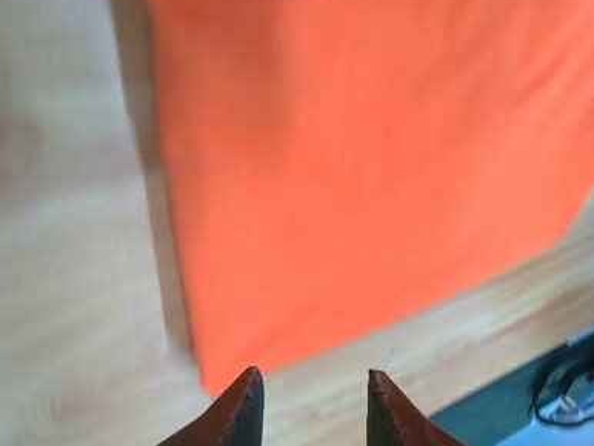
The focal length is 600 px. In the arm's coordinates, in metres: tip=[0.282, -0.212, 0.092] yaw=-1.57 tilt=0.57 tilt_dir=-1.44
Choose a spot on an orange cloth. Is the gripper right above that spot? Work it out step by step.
Orange cloth: at (394, 106)
Going straight down, the gripper lands at: (199, 236)
Gap right in the image ≈ 0.073 m
Gap up in the image ≈ 0.025 m
Image right, in the arm's axes = (cos(yaw), sin(yaw)) = (cos(-1.57), sin(-1.57)) = (0.001, -1.000)
Image up, in the arm's axes = (-sin(yaw), cos(yaw)) = (1.000, 0.001)
Move = gap right × image right + gap up × image up = 0.073 × (0.001, -1.000) + 0.025 × (1.000, 0.001) = (0.025, -0.073) m
Target = tip + move = (0.282, -0.212) + (0.025, -0.073) = (0.307, -0.285) m
Length of the move = √(0.025² + (-0.073)²) = 0.077 m
Lined up (within 0.02 m)? 0.077 ≥ 0.02, so no
